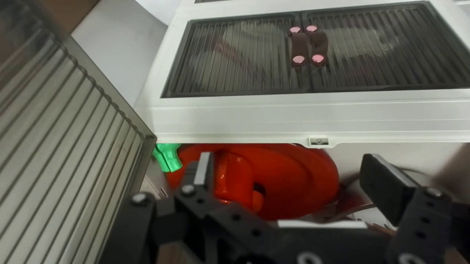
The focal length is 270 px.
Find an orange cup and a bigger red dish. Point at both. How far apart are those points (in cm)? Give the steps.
Orange cup: at (235, 175), depth ≈ 35.5 cm
Bigger red dish: at (297, 172), depth ≈ 38.2 cm
Difference across the image ≈ 8.8 cm
Depth difference = 38.2 - 35.5 = 2.7 cm
Total distance = sqrt(difference across the image^2 + depth difference^2) = sqrt(8.8^2 + 2.7^2) = 9.2 cm
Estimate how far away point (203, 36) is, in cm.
43.4
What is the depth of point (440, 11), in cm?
39.5
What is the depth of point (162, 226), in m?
0.109
